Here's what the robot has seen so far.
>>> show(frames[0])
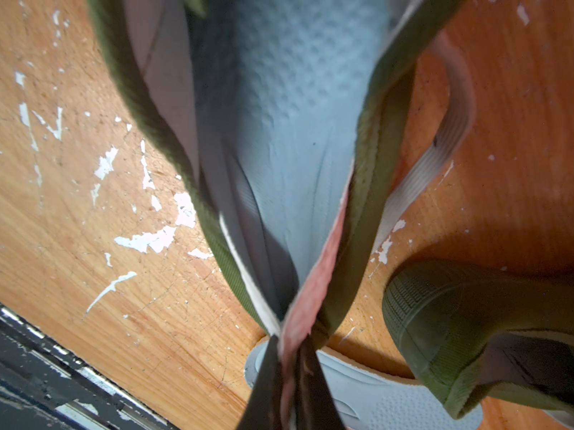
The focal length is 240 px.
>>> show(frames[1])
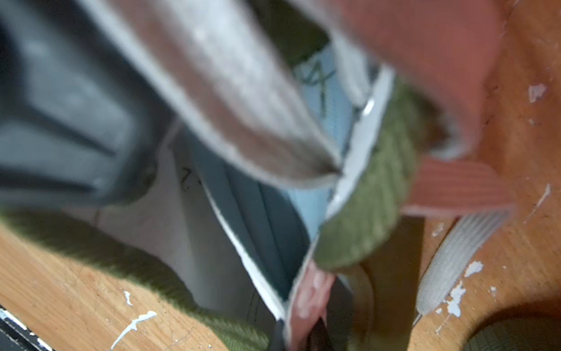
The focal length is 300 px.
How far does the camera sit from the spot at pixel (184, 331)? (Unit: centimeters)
19.6

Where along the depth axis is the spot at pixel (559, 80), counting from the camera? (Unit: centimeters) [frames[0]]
13.4

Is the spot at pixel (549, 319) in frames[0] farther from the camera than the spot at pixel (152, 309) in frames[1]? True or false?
False.

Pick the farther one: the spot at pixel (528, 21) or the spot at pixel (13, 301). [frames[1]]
spot at pixel (13, 301)

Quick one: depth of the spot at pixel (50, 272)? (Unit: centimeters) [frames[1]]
19.7

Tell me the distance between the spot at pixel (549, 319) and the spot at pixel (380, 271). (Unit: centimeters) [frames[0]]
8.7

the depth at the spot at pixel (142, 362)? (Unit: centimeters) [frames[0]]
19.7

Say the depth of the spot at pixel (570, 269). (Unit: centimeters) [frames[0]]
18.5

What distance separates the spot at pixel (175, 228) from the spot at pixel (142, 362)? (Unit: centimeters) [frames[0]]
11.9

